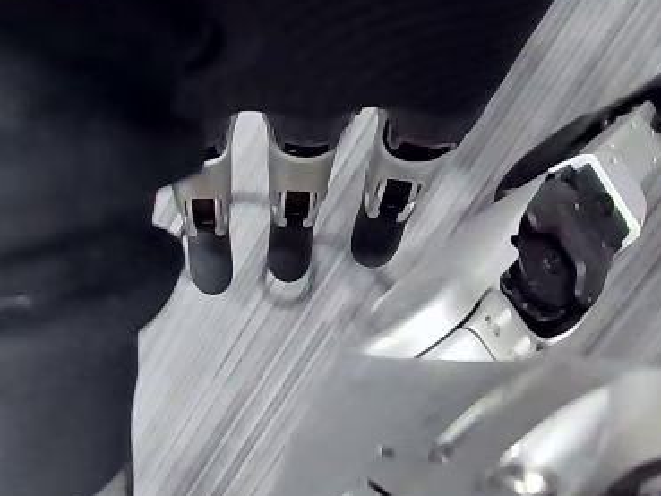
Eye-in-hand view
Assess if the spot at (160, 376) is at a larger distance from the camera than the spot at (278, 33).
yes

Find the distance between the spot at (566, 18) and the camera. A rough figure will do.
0.58 m

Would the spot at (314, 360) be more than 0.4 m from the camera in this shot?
yes

